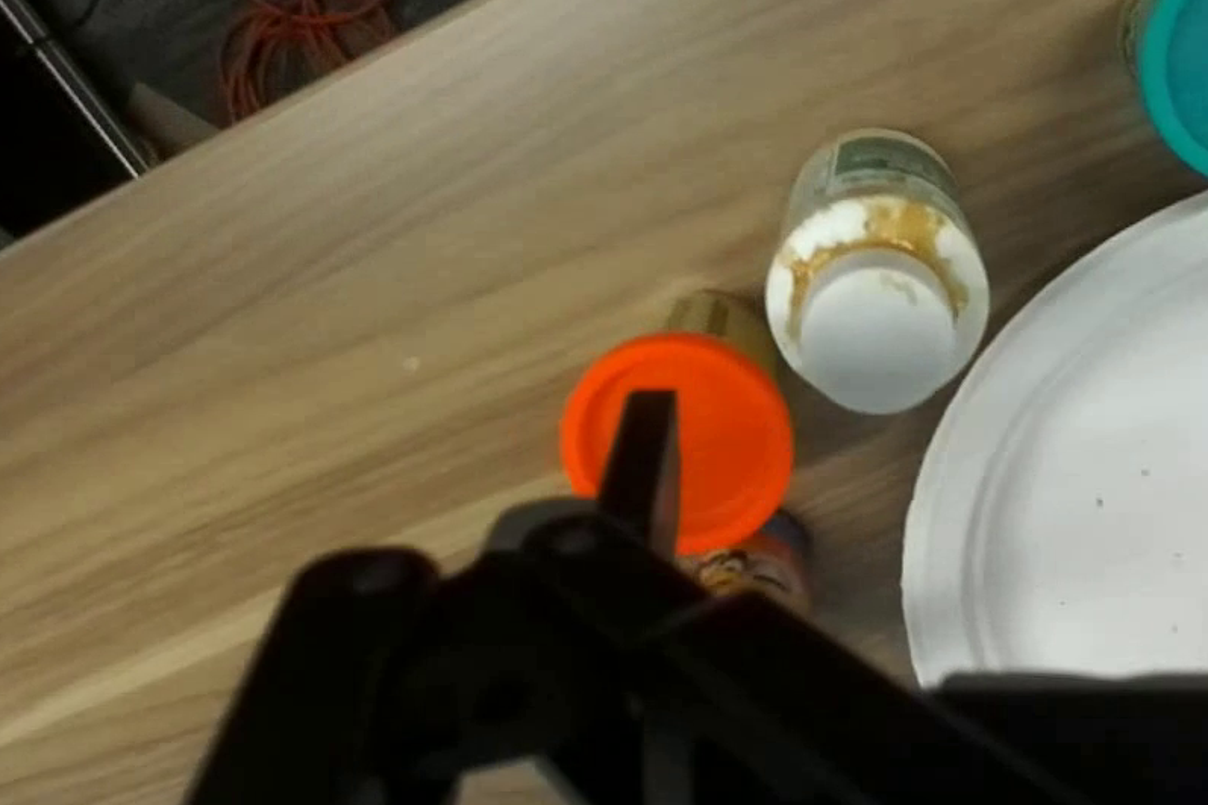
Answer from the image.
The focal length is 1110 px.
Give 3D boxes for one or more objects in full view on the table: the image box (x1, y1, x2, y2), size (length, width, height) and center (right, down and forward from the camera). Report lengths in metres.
white glue bottle: [765, 129, 990, 414], [0.039, 0.037, 0.096], [0.055, -0.035, 0.223] m

